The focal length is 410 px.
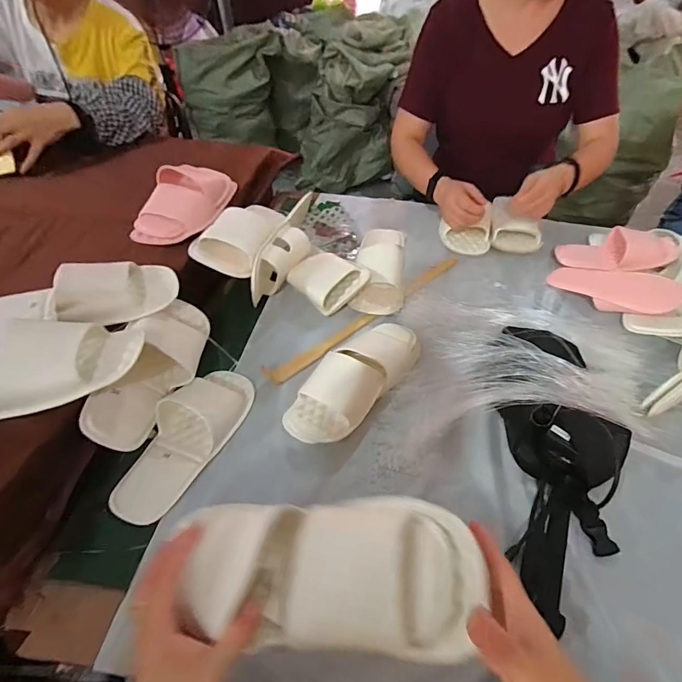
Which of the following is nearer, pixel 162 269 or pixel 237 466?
pixel 237 466

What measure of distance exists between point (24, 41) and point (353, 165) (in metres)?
1.533

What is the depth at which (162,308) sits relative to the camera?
0.616 m

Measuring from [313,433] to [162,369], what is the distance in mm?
237

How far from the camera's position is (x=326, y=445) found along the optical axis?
22.29 inches

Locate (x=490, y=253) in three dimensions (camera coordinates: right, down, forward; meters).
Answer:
(0.322, -0.183, 0.857)

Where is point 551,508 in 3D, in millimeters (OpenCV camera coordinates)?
(260, 208, 466)

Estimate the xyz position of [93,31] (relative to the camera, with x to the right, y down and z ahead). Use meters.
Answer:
(-0.565, -0.716, 1.098)

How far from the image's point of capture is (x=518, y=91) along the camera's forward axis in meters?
0.922

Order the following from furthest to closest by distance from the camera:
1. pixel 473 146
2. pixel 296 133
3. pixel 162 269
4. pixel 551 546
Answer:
pixel 296 133 > pixel 473 146 > pixel 162 269 > pixel 551 546

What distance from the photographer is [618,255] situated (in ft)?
2.684

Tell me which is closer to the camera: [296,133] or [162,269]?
[162,269]

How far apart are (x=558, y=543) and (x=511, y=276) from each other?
0.523 metres

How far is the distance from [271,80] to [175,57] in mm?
446

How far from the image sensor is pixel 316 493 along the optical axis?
52.7 centimetres

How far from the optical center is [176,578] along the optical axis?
0.309 m

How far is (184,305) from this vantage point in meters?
0.655

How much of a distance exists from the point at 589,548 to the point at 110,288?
0.689m

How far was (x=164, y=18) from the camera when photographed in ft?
6.627

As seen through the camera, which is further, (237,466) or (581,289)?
(581,289)

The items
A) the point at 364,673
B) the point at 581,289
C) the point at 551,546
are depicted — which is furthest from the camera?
the point at 581,289

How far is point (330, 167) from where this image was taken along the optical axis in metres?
2.324

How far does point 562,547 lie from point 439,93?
3.314 ft
